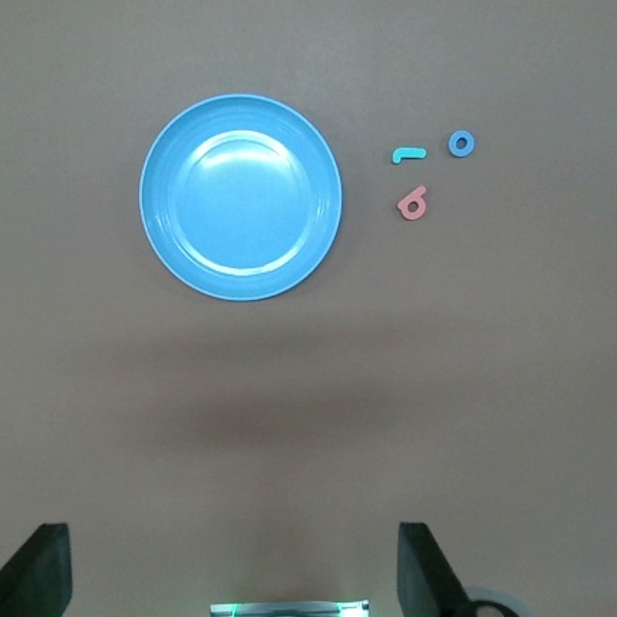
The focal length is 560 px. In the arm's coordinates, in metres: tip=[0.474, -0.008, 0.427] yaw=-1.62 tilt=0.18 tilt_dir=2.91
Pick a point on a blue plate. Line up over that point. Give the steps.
Blue plate: at (240, 185)
Spot straight below the gripper: (274, 277)
Offset right in the picture ≈ -0.032 m
Offset up in the picture ≈ 0.091 m
Picture right, in the arm's axes = (cos(yaw), sin(yaw)) = (cos(-1.62), sin(-1.62)) = (-0.049, -0.999)
Picture up, in the arm's axes = (-sin(yaw), cos(yaw)) = (0.999, -0.049)
Move = offset right × picture right + offset up × picture up = -0.032 × (-0.049, -0.999) + 0.091 × (0.999, -0.049) = (0.092, 0.028) m
Goal = tip + move = (0.474, -0.008) + (0.092, 0.028) = (0.566, 0.020) m
Length of the move = √(0.092² + 0.028²) = 0.096 m
Already lined up (within 0.02 m)? 0.096 ≥ 0.02, so no
